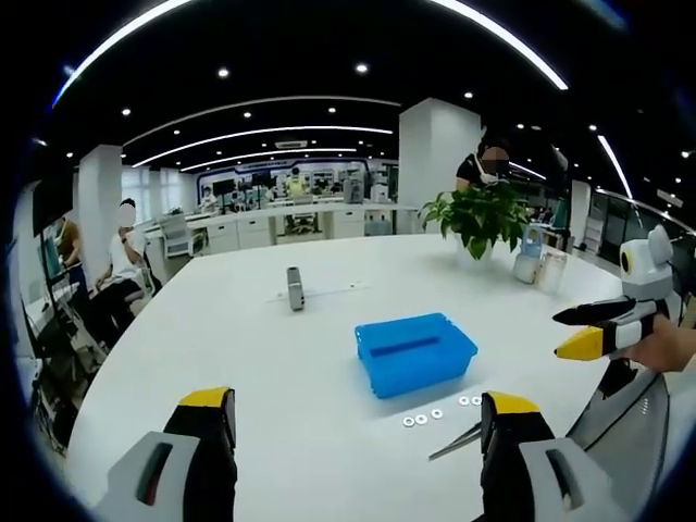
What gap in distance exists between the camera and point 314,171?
202.70 inches

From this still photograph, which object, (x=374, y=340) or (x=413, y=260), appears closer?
(x=374, y=340)

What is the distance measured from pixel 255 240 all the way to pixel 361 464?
2.753m

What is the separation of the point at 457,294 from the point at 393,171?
474.7cm

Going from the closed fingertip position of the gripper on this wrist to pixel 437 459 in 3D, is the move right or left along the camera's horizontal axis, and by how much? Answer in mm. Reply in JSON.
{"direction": "right", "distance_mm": 90}

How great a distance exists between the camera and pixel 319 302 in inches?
21.90

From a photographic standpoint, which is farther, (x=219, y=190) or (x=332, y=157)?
(x=332, y=157)

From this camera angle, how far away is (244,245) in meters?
2.529

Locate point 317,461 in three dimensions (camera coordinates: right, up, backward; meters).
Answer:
(-0.048, -0.212, -0.201)

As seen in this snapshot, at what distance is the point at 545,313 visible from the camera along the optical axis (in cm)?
46.7

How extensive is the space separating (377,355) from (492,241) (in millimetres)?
545

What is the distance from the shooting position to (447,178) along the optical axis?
2.797 m

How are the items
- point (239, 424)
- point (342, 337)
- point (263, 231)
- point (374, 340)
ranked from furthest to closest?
point (263, 231) > point (342, 337) > point (374, 340) > point (239, 424)

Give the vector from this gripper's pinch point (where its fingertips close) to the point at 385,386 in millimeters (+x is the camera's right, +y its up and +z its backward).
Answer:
(33, -84, -164)

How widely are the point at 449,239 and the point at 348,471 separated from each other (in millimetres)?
1191

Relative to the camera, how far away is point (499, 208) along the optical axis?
1.982ft

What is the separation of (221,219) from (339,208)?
5.137ft

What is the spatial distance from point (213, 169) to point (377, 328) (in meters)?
6.641

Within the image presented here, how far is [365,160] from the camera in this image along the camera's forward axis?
5.164 meters

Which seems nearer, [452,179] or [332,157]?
[452,179]

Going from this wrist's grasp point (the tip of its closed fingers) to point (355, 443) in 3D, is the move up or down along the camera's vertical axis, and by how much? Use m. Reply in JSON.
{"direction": "down", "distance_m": 0.142}

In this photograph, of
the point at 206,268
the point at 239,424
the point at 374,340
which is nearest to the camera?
the point at 239,424

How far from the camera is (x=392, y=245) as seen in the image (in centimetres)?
104.7

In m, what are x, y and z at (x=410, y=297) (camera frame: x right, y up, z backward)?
(0.135, -0.047, -0.583)

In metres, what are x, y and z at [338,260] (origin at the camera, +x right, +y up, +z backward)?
(-0.073, 0.071, -0.849)

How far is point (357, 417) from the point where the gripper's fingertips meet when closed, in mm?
195

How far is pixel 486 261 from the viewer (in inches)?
31.31
